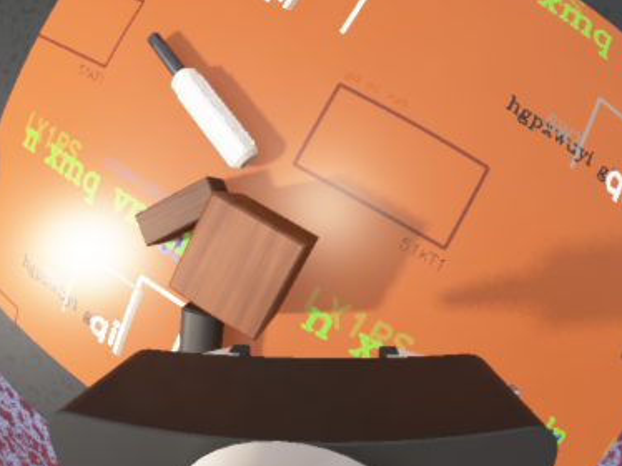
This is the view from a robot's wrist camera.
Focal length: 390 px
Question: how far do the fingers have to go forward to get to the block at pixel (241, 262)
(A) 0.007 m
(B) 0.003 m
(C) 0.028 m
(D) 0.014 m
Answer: C

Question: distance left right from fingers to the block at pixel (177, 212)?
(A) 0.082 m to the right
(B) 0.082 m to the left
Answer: B

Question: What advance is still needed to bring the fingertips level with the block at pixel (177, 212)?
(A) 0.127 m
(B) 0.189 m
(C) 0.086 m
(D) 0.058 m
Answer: D

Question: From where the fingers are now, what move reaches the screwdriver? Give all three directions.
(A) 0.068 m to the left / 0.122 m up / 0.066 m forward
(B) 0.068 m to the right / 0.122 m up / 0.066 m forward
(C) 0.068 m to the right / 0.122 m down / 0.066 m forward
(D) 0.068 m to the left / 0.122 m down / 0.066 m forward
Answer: A

